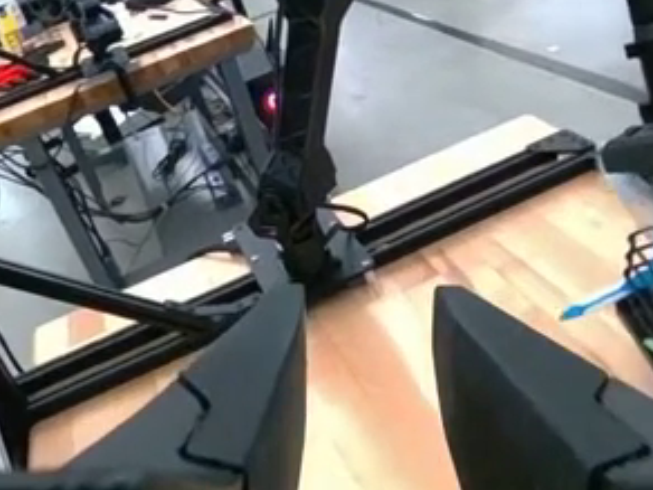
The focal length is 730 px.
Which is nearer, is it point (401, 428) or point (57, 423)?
point (401, 428)

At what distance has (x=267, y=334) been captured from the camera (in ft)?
0.28

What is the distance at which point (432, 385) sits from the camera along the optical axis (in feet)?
2.19

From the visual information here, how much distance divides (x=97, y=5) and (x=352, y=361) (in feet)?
4.67

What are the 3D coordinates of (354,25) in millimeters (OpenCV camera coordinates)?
(171, -1351, 4381)

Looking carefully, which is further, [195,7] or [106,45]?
[195,7]

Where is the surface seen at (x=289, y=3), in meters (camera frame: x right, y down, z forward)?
(-0.033, -0.213, 0.624)

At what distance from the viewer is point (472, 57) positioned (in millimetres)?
3475

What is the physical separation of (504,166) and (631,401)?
866 mm

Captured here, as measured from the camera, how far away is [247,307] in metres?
0.81

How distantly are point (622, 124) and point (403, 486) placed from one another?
91.54 inches

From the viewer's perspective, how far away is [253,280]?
850 millimetres

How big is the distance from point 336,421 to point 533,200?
377 mm

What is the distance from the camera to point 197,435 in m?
0.06

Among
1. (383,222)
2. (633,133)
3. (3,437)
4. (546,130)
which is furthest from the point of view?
(546,130)

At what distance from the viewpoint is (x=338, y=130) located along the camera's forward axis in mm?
3184

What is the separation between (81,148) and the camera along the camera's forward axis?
10.040ft

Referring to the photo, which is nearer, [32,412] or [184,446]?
[184,446]

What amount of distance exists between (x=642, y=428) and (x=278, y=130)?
671 mm

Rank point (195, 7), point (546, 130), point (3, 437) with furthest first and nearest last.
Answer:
point (195, 7)
point (546, 130)
point (3, 437)

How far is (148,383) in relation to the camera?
778mm

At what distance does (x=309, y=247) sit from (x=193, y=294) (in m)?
0.17

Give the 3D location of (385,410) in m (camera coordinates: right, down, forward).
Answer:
(0.053, 0.147, 0.661)
